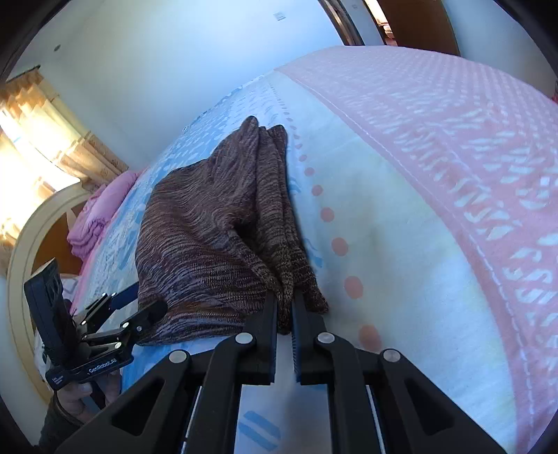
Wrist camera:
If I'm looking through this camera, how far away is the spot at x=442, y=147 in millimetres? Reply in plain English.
The z-distance from the camera to the spot at x=442, y=147 is 130 millimeters.
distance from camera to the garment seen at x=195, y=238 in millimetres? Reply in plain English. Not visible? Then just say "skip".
Looking through the camera, the garment seen at x=195, y=238 is about 177 millimeters away.
